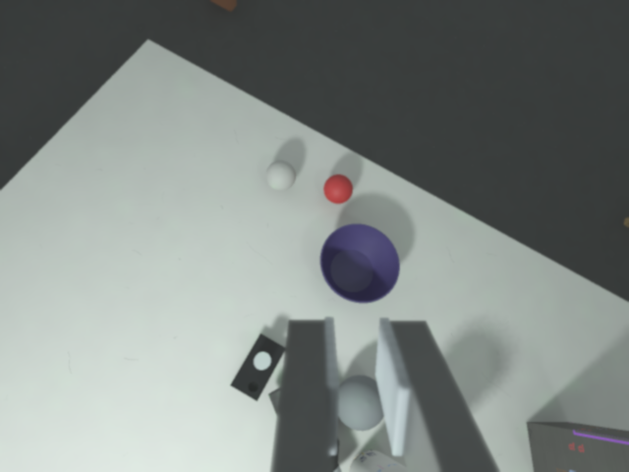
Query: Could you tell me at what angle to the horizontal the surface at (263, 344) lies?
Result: 0 deg
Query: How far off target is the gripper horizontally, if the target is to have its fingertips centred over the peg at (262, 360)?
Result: 14mm
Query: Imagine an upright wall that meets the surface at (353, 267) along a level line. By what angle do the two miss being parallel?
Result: 90 deg
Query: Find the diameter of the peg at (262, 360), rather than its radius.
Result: 18mm
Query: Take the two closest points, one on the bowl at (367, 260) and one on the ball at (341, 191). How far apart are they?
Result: 43mm
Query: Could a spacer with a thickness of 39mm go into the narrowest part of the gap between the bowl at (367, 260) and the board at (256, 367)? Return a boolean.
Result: True
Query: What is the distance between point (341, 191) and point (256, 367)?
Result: 237mm
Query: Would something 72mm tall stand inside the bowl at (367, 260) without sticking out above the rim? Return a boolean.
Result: False
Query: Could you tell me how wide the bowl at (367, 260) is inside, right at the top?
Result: 95mm
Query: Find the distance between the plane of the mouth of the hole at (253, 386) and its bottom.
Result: 7mm
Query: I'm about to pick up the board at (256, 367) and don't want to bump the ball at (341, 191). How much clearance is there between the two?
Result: 191mm
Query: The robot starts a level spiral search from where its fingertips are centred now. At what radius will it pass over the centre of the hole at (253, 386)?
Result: 28mm
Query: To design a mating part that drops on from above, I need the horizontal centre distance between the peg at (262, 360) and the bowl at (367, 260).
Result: 159mm
